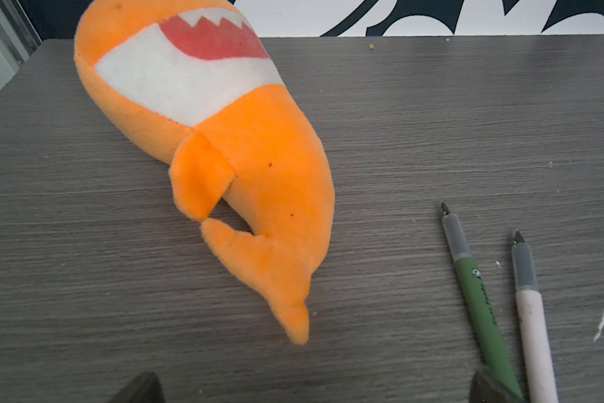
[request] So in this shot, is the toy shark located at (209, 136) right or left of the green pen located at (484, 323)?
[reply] left
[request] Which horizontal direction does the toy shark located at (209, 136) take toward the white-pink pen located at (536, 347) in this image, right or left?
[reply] right
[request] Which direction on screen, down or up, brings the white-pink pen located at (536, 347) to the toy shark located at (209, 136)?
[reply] up
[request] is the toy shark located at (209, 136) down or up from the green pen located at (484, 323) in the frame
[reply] up
